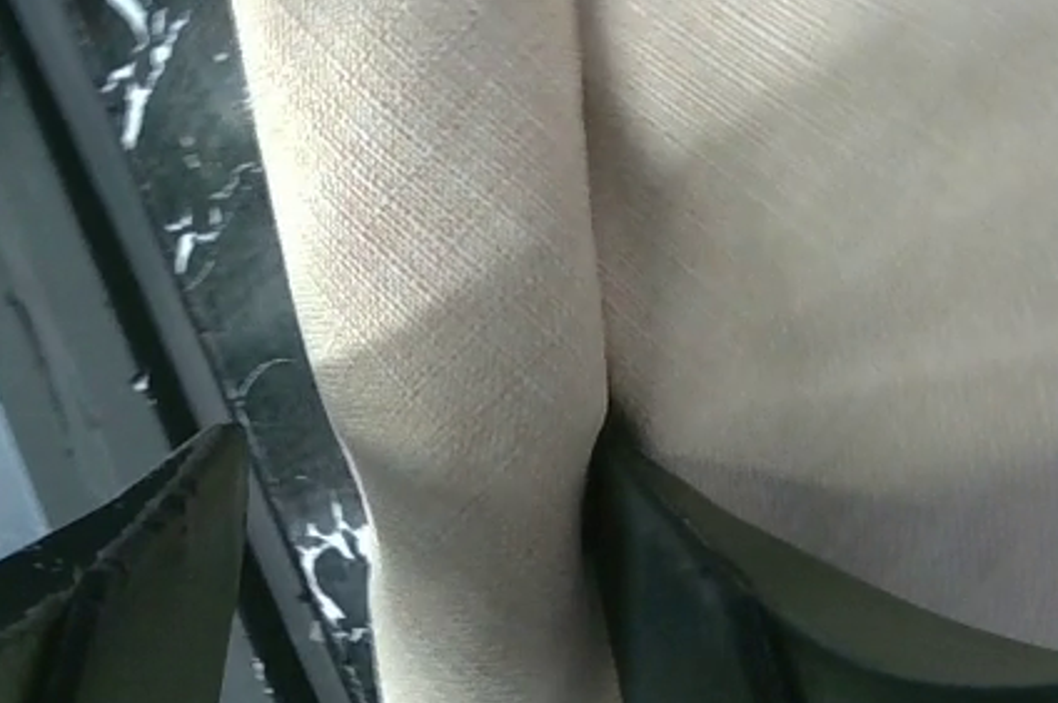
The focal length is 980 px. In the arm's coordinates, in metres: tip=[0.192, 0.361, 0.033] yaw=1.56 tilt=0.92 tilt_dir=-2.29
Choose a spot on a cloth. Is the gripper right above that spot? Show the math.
Cloth: pixel (764, 100)
Where the gripper would land: (410, 456)
Error right in the picture ≈ 0.041 m
Error up in the picture ≈ 0.053 m
Picture right, in the arm's axes = (cos(yaw), sin(yaw)) = (cos(1.56), sin(1.56)) = (0.011, 1.000)
Picture up, in the arm's axes = (-sin(yaw), cos(yaw)) = (-1.000, 0.011)
Move = error right * picture right + error up * picture up = 0.041 * (0.011, 1.000) + 0.053 * (-1.000, 0.011) = (-0.053, 0.042) m
Goal = tip + move = (0.192, 0.361) + (-0.053, 0.042) = (0.139, 0.403) m
Distance to move = sqrt((-0.053)^2 + 0.042^2) = 0.068 m
Lined up (within 0.02 m)? 0.068 >= 0.02, so no
